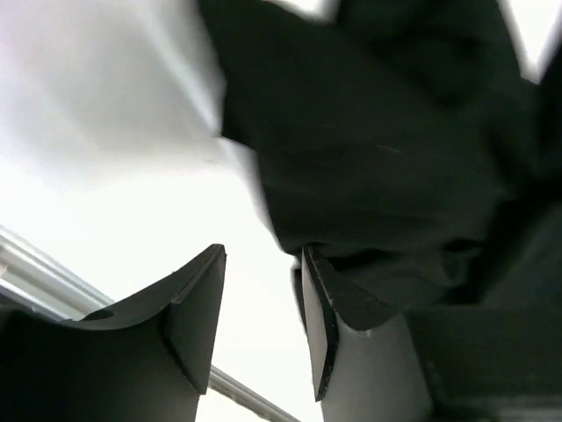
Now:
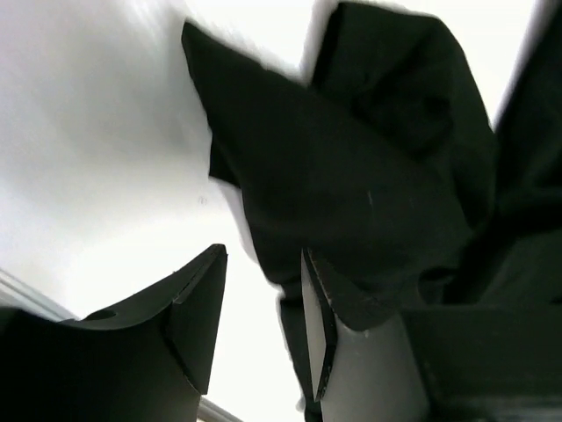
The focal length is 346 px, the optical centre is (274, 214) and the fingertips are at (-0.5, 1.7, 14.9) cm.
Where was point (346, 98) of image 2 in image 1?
[367, 37]
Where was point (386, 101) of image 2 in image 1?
[408, 40]
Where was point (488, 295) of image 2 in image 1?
[514, 274]
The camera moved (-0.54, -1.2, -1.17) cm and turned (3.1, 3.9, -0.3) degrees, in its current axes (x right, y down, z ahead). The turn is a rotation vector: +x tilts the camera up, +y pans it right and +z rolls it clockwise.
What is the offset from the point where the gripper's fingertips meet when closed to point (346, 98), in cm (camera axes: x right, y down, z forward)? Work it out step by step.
In image 1: (367, 37)
Lens distortion: small
Without the rotation = (367, 37) rotated by (-3.1, -3.9, 0.3) degrees = (341, 63)
Disparity in y = 63 − 98 = -35 px
Pixels from centre = 63 − 214 = -151 px
Depth = (focal length × move down − pixels from centre × move ahead) / disparity = (346 × (-1.2) − (-151) × (-1.17)) / (-35) = (-415.2 − 176.67) / (-35) = -591.87 / (-35) = 16.9 cm
Right of the camera = (x − centre x) × depth / focal length = (346 − 274) × 16.9 / 346 = 3.5 cm
Down from the camera = (y − centre y) × depth / focal length = (98 − 214) × 16.9 / 346 = -5.7 cm
Offset = (right, down, depth) − fingertips = (3.5, -5.7, 16.9) − (-0.5, 1.7, 14.9) = (4.0, -7.4, 2.0) cm
Is that point where the fingertips would close? no
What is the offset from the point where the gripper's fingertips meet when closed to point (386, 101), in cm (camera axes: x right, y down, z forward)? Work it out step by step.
In image 1: (408, 40)
Lens distortion: small
Without the rotation = (408, 40) rotated by (-3.1, -3.9, 0.3) degrees = (379, 67)
Disparity in y = 67 − 101 = -34 px
Pixels from centre = 67 − 214 = -147 px
Depth = (focal length × move down − pixels from centre × move ahead) / disparity = (346 × (-1.2) − (-147) × (-1.17)) / (-34) = (-415.2 − 171.99) / (-34) = -587.19 / (-34) = 17.3 cm
Right of the camera = (x − centre x) × depth / focal length = (386 − 274) × 17.3 / 346 = 5.6 cm
Down from the camera = (y − centre y) × depth / focal length = (101 − 214) × 17.3 / 346 = -5.7 cm
Offset = (right, down, depth) − fingertips = (5.6, -5.7, 17.3) − (-0.5, 1.7, 14.9) = (6.1, -7.4, 2.4) cm
Is that point where the fingertips would close? no
